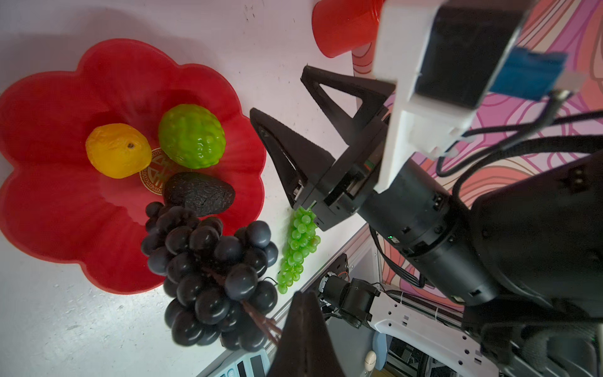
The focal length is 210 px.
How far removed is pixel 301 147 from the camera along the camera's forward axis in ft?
0.45

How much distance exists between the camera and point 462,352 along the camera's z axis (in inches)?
12.58

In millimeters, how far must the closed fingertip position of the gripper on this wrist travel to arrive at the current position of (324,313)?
519

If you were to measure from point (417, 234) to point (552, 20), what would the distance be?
0.50m

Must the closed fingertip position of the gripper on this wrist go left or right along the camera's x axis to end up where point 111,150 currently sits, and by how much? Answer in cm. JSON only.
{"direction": "left", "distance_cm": 18.2}

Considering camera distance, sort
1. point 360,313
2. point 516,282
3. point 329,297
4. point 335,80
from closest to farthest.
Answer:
point 516,282, point 335,80, point 360,313, point 329,297

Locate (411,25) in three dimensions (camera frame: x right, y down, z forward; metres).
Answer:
(0.039, -0.054, 0.077)

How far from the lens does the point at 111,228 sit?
235mm

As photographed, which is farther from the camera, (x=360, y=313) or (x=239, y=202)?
(x=360, y=313)

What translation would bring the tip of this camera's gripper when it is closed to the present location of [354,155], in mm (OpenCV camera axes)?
(33, -68, 39)

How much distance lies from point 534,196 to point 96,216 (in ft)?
1.18

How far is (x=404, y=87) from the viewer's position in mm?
91

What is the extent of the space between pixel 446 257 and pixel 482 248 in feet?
0.08

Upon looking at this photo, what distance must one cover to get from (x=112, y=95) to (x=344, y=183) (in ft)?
0.85

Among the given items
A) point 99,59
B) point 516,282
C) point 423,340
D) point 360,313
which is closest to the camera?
point 516,282

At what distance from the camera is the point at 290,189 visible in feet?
0.56

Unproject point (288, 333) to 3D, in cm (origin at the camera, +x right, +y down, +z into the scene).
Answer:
(-0.5, 4.6, 6.9)

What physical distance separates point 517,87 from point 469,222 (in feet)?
0.26

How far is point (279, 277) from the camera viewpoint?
1.427 ft

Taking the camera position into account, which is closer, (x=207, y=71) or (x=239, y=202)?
(x=207, y=71)

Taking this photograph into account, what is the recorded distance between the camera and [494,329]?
0.14 metres

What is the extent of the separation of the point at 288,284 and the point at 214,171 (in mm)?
269

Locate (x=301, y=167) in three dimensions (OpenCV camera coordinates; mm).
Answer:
(-1, -10, 131)

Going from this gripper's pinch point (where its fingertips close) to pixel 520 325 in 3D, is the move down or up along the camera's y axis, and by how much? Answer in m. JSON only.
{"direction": "down", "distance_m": 0.030}

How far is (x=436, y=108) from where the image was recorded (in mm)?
88

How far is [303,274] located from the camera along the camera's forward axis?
49.7cm

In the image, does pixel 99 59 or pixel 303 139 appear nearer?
pixel 303 139
